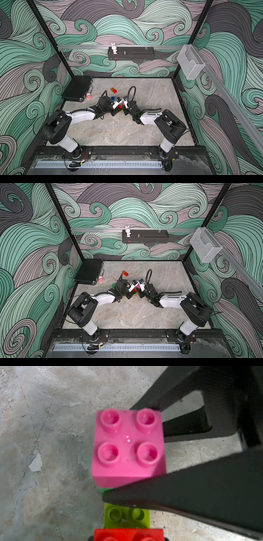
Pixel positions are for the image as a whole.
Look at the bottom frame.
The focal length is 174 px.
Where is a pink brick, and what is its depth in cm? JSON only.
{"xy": [128, 447], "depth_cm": 8.0}
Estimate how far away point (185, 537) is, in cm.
16.5
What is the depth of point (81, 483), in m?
0.185
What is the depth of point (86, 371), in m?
0.254
